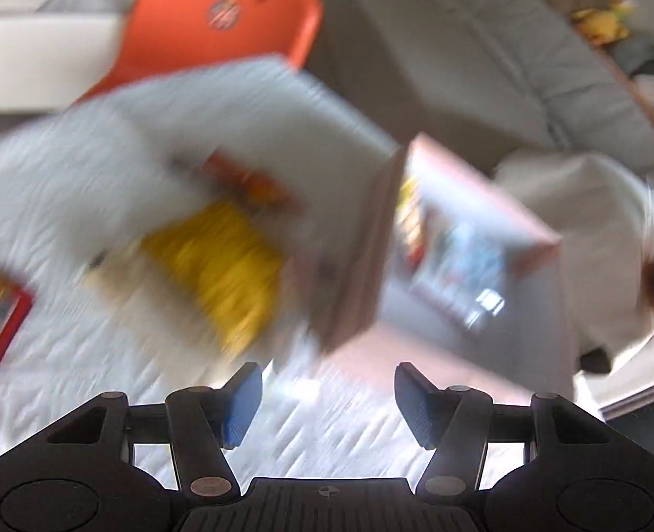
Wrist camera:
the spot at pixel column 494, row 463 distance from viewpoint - 27.1 centimetres
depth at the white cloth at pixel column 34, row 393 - 16.7 centimetres
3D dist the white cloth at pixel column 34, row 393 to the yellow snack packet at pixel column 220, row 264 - 13.7 centimetres
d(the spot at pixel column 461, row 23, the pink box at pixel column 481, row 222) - 119.5 centimetres
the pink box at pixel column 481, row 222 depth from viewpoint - 35.8 centimetres
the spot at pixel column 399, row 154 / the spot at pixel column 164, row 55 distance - 49.3 centimetres
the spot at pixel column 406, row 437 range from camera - 25.5 centimetres
